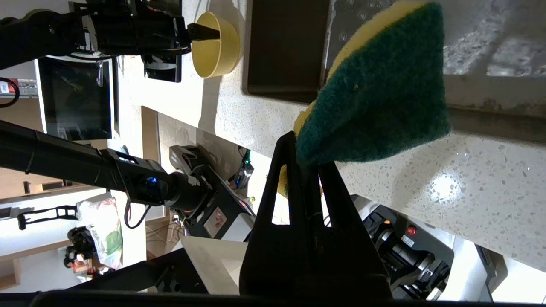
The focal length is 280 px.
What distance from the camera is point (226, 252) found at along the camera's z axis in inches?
15.27

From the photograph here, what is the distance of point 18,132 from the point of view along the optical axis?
1.372 feet

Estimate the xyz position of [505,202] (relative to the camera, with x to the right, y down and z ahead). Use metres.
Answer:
(0.203, 0.042, 0.237)

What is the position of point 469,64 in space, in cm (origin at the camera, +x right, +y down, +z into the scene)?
(29.5, -13.7, 40.8)

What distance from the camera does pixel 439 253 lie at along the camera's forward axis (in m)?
0.849

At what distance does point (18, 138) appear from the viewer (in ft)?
1.364

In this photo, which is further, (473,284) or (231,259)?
(473,284)

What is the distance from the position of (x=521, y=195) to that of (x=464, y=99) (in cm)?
24.1

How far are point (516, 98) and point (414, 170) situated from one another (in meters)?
0.220

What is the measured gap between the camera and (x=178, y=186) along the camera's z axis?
62.2 centimetres

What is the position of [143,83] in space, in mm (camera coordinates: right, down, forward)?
(-476, -260, 995)

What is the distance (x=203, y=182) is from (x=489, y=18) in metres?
0.623

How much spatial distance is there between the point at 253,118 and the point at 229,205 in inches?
9.17

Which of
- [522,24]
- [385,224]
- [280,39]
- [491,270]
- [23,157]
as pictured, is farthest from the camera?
[385,224]

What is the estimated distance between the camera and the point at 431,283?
3.079 feet

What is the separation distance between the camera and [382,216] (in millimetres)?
1005

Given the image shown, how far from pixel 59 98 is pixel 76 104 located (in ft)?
0.205

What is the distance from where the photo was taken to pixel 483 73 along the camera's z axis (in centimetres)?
39.6

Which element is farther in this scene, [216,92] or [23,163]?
[216,92]

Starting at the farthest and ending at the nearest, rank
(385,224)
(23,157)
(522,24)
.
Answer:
1. (385,224)
2. (23,157)
3. (522,24)

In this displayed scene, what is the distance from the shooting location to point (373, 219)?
1030mm

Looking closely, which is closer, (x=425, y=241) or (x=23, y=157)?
(x=23, y=157)

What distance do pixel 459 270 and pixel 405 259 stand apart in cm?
17.5
